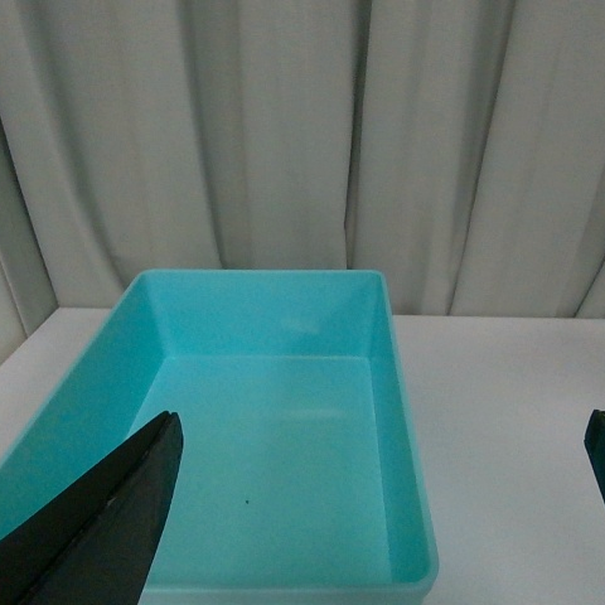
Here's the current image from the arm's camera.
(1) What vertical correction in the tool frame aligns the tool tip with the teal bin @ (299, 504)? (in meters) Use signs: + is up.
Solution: -0.244
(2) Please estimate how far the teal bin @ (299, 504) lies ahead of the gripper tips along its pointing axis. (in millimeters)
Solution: 174
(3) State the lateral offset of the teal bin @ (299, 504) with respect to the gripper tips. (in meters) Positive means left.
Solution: +0.032
